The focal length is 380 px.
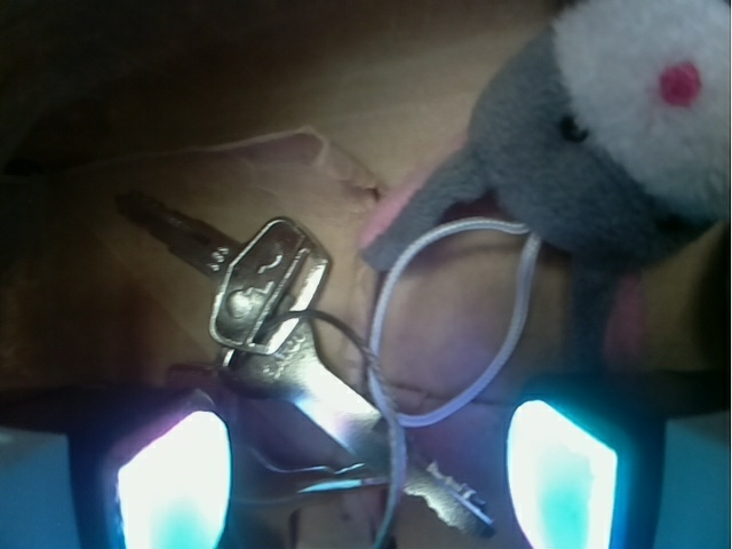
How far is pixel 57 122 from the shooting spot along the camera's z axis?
0.083m

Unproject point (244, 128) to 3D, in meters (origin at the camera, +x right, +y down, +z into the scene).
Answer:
(-0.023, -0.033, 0.082)

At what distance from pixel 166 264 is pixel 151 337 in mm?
18

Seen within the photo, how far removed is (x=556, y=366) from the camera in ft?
0.224

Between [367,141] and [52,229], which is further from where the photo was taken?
[52,229]

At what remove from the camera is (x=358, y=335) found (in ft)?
0.252

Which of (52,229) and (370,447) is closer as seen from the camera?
(370,447)

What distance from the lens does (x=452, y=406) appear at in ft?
0.241

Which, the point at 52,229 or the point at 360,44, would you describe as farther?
the point at 52,229

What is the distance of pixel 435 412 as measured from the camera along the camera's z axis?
0.074 m

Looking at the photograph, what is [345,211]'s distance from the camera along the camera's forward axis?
0.252 ft

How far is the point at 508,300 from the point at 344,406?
0.038m

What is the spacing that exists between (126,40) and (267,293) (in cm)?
6.0

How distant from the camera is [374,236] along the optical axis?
0.063m

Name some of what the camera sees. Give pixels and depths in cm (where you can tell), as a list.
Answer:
- silver keys (276, 292): 8.0 cm
- grey plush donkey (605, 148): 4.1 cm
- thin white ring (520, 309)

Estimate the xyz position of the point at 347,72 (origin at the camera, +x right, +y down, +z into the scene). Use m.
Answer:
(0.000, -0.042, 0.076)

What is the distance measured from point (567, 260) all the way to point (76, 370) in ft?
0.394

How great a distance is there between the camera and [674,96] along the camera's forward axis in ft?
0.109
